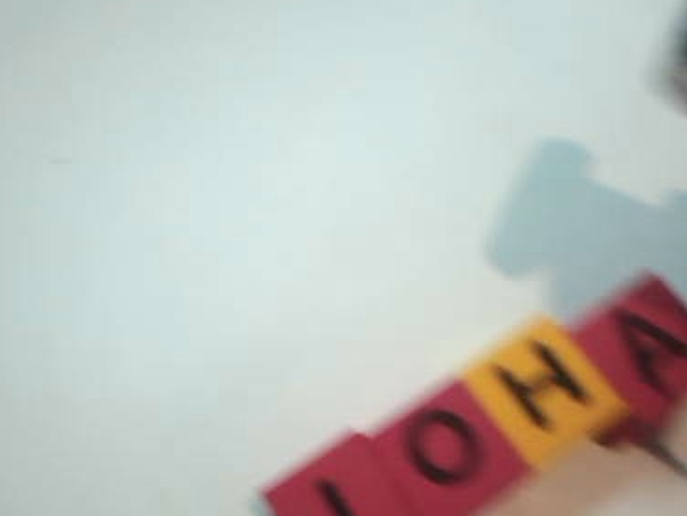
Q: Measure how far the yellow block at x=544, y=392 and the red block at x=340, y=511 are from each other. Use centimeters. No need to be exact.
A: 10
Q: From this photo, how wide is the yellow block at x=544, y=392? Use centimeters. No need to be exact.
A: 5
